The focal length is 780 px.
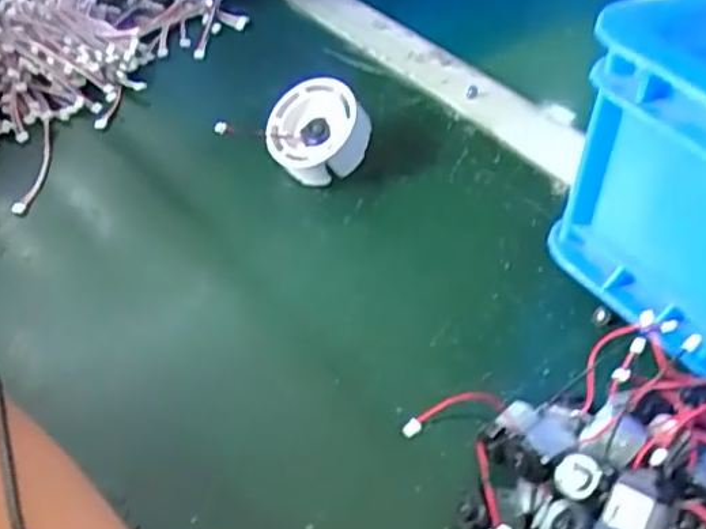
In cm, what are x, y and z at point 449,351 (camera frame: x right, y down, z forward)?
(4.6, 4.1, 37.1)

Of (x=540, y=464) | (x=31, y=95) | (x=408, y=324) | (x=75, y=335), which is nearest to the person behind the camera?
(x=540, y=464)

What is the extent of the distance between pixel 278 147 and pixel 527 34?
0.415 metres

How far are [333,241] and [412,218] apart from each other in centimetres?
4.7

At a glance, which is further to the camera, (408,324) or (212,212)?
(212,212)

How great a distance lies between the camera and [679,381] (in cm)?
30.2

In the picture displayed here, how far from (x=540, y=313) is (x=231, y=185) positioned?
194mm

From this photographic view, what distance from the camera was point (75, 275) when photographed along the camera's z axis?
1.438 ft

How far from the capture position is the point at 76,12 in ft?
1.792

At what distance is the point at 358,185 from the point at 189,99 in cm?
14.2

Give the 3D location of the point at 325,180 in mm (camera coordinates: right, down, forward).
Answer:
(-15, -48, 441)

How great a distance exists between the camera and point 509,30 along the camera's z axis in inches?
30.03

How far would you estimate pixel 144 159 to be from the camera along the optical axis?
18.84 inches

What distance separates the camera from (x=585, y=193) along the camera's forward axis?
0.355 meters

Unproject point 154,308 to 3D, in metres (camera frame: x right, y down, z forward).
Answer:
(-0.107, 0.024, 0.419)

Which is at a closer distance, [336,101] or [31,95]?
[336,101]

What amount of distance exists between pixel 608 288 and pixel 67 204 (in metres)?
0.299

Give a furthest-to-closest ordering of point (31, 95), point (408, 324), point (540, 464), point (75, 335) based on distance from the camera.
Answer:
point (31, 95)
point (75, 335)
point (408, 324)
point (540, 464)

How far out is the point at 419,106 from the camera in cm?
49.6

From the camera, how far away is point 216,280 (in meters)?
0.423

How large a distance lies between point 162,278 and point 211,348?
5.8 cm

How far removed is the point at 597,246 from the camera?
36.4 centimetres

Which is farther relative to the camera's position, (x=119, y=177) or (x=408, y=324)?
(x=119, y=177)
